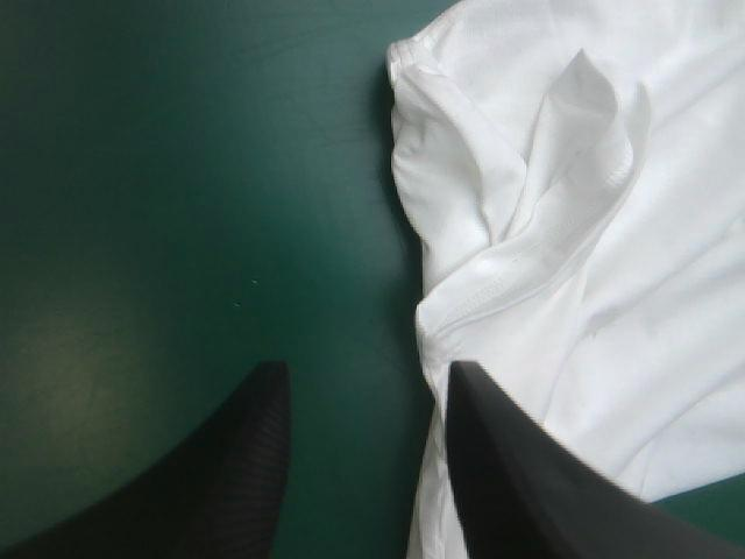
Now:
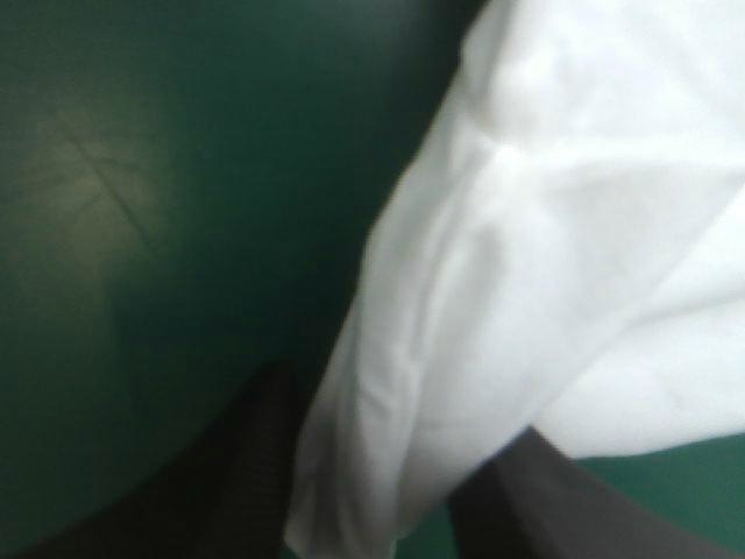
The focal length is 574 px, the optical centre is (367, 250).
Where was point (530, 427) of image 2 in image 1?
on the gripper
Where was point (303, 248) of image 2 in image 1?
[379, 487]
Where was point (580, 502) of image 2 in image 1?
on the gripper
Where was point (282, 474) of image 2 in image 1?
on the gripper
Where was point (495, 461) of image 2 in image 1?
on the gripper
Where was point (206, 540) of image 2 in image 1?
on the gripper
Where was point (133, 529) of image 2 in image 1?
on the gripper
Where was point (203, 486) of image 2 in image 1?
on the gripper
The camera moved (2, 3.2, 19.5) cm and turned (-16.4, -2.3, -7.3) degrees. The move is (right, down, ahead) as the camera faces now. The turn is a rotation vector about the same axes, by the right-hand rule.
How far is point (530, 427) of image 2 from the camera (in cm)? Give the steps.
In image 1: it moves with the camera, so can't triangulate
Depth: about 9.1 cm
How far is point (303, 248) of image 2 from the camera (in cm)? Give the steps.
In image 1: (379, 487)
Lens distortion: small
Without the rotation = (379, 487) rotated by (16.4, 2.3, 7.3) degrees = (382, 312)
Parallax in x = 382 - 303 = 79 px
Pixels from centre = 382 - 367 = 15 px
Depth = (focal length * move right - pixels from centre * move ahead) / parallax = (574 * 2 - 15 * 19.5) / 79 = (1148 - 292.5) / 79 = 855.5 / 79 = 10.8 cm
